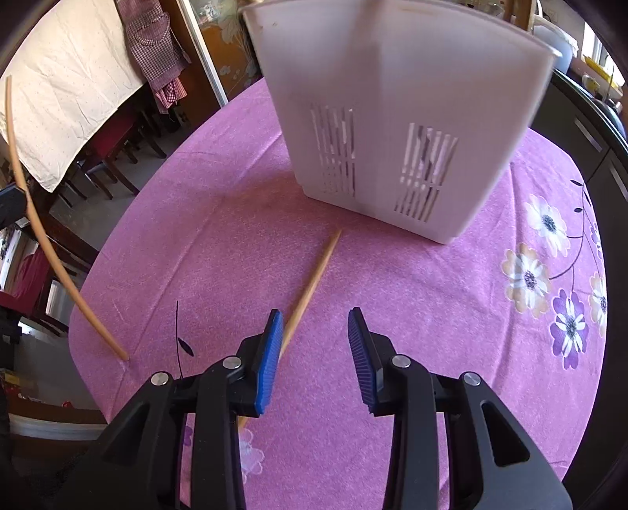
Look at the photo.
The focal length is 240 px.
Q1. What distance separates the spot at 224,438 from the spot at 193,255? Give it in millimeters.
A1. 177 mm.

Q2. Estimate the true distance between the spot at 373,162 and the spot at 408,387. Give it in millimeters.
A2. 116 mm.

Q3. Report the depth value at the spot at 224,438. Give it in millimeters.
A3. 47 mm.

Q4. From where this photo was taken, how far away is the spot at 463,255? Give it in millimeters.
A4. 160 mm.

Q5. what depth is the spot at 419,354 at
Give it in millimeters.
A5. 136 mm.

